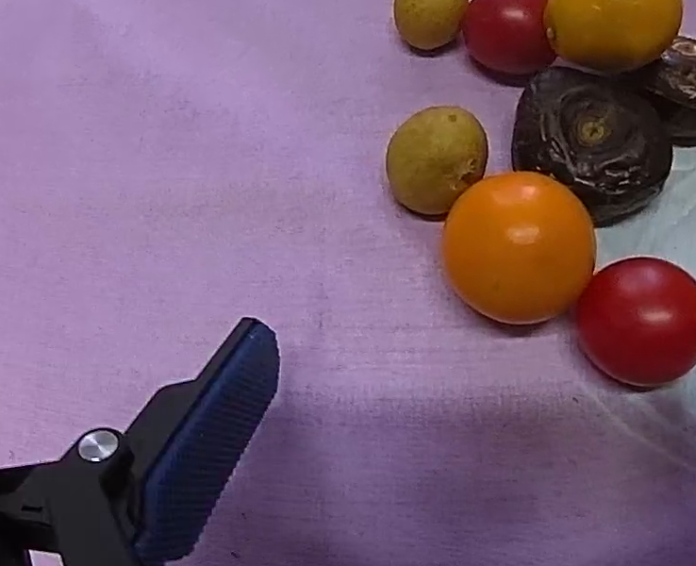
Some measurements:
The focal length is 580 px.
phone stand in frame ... 0
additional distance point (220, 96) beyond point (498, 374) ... 4.4 cm
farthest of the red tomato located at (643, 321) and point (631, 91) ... point (631, 91)
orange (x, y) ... (517, 245)
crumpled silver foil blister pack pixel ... crumpled silver foil blister pack not found
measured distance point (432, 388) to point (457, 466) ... 2.0 cm
